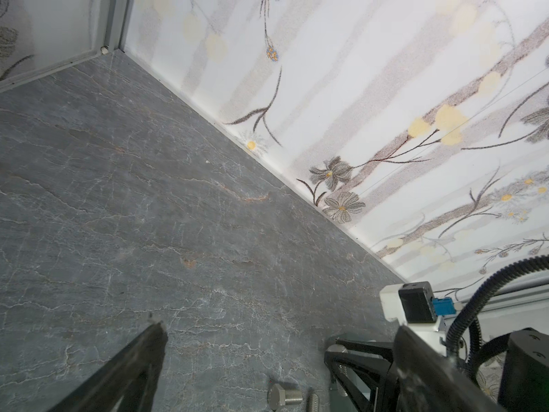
How far away from the viewer does the screws located at (285,396) sit? I need it in cm. Number only. 30.9
How far away from the viewer does the point at (284,177) sit? I need it in cm. Number only. 57.2
How far away from the viewer does the point at (226,36) sit? I need it in cm. Number only. 40.2
How far away from the viewer does the point at (300,363) sit? I need it in cm. Number only. 34.7
How far away from the viewer does the point at (505,160) sit? I need it in cm. Number only. 47.4
